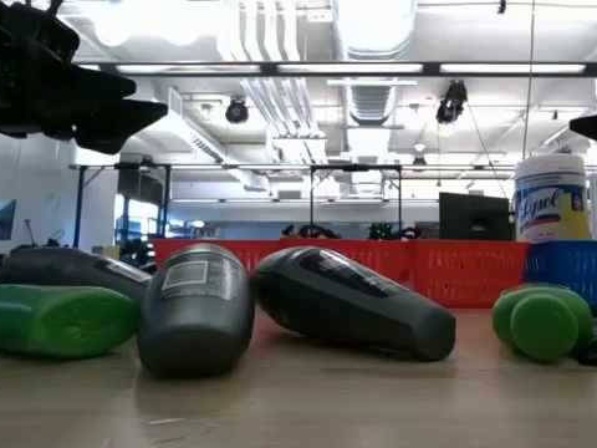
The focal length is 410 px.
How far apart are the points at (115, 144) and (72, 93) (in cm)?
9.9
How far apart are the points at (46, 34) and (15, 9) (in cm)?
2.8
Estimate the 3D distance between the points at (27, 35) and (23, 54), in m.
0.064
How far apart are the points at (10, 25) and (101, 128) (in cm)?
10.7
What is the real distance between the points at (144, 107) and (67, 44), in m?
0.092
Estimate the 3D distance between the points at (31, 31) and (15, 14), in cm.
2.2
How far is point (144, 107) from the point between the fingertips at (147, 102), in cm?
3.6
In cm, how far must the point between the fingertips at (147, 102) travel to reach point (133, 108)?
4.5
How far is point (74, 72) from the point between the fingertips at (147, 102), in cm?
5.9
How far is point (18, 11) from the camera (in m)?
0.361
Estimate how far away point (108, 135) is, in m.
0.413
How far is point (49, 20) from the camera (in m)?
0.371
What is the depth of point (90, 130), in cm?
41.9
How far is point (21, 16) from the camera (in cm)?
36.1
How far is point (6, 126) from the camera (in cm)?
36.9
